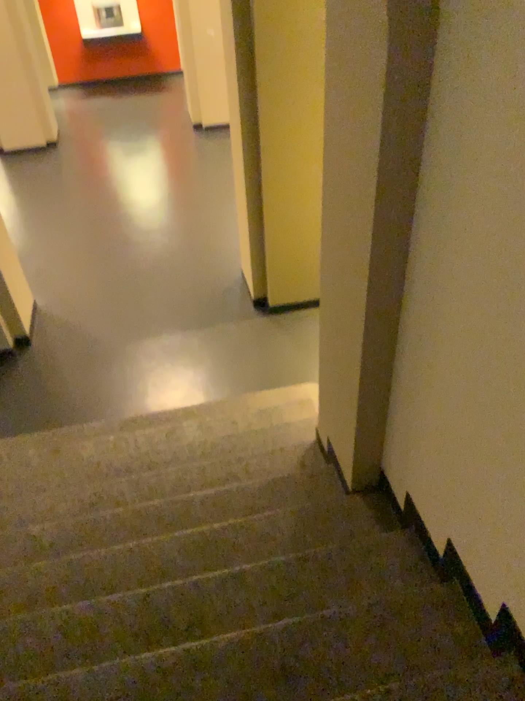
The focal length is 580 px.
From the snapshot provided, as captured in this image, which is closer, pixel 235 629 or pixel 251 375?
pixel 235 629

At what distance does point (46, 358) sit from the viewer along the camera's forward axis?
4.79 m

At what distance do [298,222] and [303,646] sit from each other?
3371mm

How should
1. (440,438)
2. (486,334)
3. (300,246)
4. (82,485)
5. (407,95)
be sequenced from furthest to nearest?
1. (300,246)
2. (82,485)
3. (440,438)
4. (407,95)
5. (486,334)

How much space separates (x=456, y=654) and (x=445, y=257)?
1.16m

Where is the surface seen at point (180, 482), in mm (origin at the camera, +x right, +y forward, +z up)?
(-419, 3025, -719)

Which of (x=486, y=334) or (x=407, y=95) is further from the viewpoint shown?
(x=407, y=95)

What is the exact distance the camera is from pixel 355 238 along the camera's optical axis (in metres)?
1.95

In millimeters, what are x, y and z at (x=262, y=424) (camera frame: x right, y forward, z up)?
(8, 3629, -506)

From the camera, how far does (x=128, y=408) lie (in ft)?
13.9

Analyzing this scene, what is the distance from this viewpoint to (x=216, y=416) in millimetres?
3928

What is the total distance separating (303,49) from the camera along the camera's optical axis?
3738 mm

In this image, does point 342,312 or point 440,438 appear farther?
point 342,312

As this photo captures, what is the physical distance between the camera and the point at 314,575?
2143 mm

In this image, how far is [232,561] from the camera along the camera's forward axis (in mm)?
2293

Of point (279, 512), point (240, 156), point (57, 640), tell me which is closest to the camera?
point (57, 640)

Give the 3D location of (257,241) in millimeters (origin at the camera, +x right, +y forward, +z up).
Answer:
(-34, 4605, 804)

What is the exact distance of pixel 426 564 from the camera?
2121 mm

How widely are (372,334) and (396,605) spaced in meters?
0.92

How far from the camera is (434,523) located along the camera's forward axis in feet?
6.70

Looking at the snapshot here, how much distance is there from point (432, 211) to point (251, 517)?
156 cm

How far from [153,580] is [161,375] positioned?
245cm

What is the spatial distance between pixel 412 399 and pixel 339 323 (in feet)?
1.48
